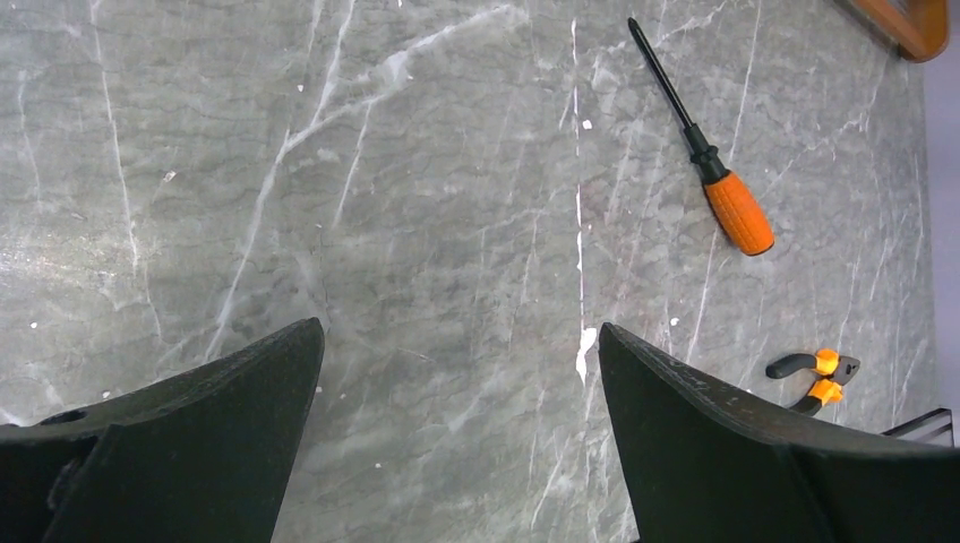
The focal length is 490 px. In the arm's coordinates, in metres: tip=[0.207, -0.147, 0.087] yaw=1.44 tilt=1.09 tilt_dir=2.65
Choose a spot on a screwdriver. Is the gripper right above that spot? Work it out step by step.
Screwdriver: pixel (738, 212)
Spot straight below the gripper: (365, 326)
Gap right in the image: about 0.257 m
Gap up in the image: about 0.079 m
Image right, in the arm's axes = (cos(yaw), sin(yaw)) = (cos(1.44), sin(1.44)) = (0.130, 0.991)
Image up, in the arm's axes = (-sin(yaw), cos(yaw)) = (-0.991, 0.130)
Move = gap right * image right + gap up * image up = 0.257 * (0.130, 0.991) + 0.079 * (-0.991, 0.130) = (-0.045, 0.265) m
Goal = tip + move = (0.207, -0.147) + (-0.045, 0.265) = (0.162, 0.118) m
Distance to move = sqrt((-0.045)^2 + 0.265^2) = 0.269 m
Lined up (within 0.02 m)? 0.269 >= 0.02, so no
